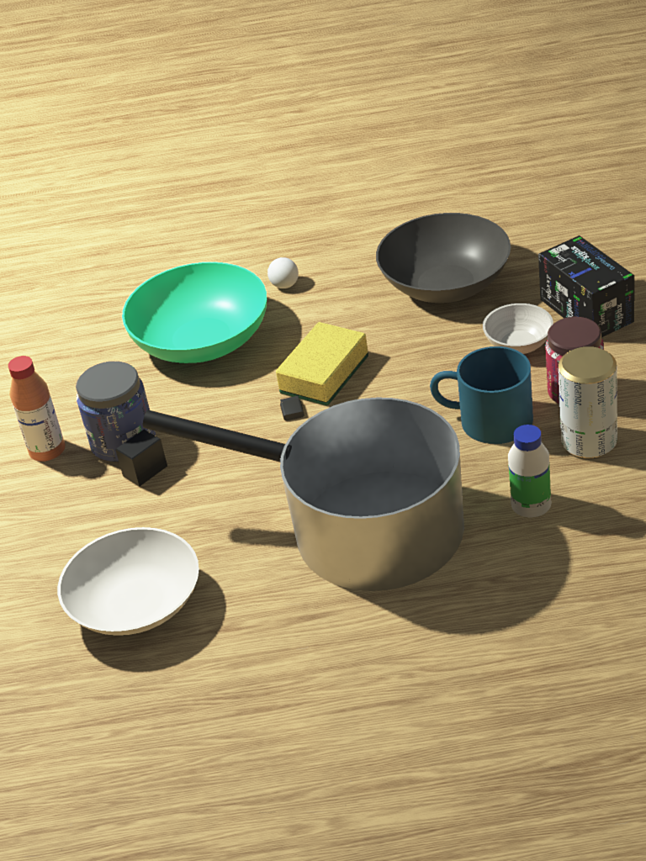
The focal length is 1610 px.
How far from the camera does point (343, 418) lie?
1.870 m

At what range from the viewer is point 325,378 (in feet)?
6.635

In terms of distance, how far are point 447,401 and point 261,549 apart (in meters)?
0.306

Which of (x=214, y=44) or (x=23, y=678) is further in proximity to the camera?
(x=214, y=44)

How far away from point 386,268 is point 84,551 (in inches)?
24.29

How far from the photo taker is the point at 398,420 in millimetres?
1871

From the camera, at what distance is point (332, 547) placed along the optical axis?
5.769ft

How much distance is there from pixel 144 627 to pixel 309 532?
0.679 feet

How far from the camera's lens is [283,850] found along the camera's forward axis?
1.545 metres

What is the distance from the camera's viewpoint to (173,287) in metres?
2.224

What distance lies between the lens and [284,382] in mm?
2052

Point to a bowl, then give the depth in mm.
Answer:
[195,311], 2220 mm

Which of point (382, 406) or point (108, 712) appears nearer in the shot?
point (108, 712)

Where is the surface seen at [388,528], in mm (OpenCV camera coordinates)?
(70, 105, 1723)

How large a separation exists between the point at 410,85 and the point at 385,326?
64.7 centimetres

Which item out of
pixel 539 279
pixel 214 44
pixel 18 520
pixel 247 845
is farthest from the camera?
pixel 214 44

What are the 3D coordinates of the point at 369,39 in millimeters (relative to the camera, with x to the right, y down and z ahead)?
(80, -673, 2774)

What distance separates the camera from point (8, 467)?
6.651 ft
